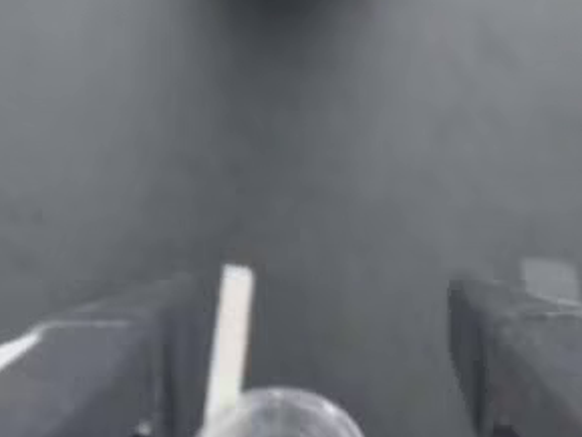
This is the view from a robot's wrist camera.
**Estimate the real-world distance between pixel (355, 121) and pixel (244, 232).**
7.4 centimetres

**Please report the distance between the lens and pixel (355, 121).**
47.7 centimetres

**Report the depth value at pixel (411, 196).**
45.0 centimetres

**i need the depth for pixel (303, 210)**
43.9 centimetres

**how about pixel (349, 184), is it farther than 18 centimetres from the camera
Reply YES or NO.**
YES

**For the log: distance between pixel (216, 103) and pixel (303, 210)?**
6.3 centimetres

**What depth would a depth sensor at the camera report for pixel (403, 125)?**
47.9 centimetres

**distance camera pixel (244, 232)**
42.8 centimetres

